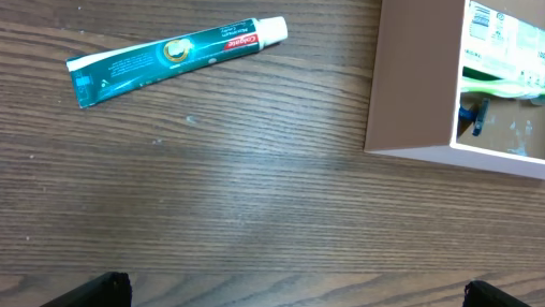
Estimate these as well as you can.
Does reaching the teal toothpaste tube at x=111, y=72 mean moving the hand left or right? Left
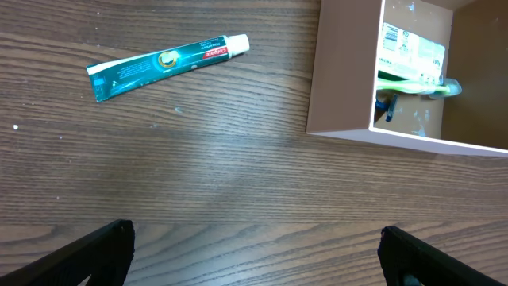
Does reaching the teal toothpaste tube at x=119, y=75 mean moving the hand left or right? Left
